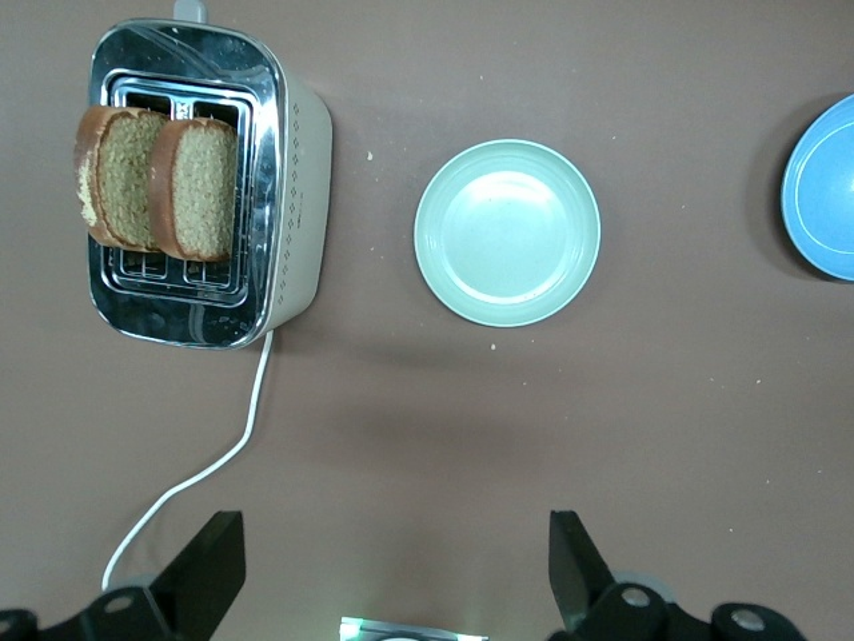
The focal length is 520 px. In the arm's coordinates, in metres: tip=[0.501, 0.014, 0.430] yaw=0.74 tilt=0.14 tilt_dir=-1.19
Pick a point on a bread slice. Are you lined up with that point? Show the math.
Bread slice: pixel (194, 154)
Where the gripper would land: (440, 300)
Offset right in the image ≈ -0.171 m
Offset up in the image ≈ 0.139 m
Image right, in the arm's axes = (cos(yaw), sin(yaw)) = (cos(0.74), sin(0.74)) = (0.738, 0.674)
Image up, in the arm's axes = (-sin(yaw), cos(yaw)) = (-0.674, 0.738)
Move = offset right * image right + offset up * image up = -0.171 * (0.738, 0.674) + 0.139 * (-0.674, 0.738) = (-0.220, -0.013) m
Goal = tip + move = (0.501, 0.014) + (-0.220, -0.013) = (0.281, 0.001) m
Length of the move = sqrt((-0.220)^2 + (-0.013)^2) = 0.220 m
Lined up (within 0.02 m)? 0.220 >= 0.02, so no
